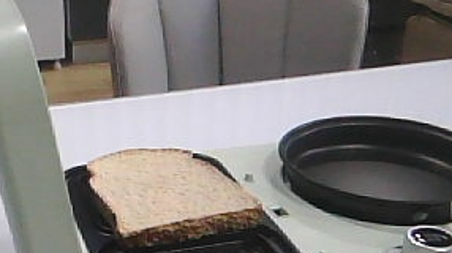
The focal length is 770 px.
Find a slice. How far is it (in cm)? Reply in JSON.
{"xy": [160, 193], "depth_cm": 56.9}
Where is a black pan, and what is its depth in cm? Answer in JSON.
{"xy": [387, 169], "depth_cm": 64.1}
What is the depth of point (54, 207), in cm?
36.3
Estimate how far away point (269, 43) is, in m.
1.455
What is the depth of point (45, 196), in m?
0.358
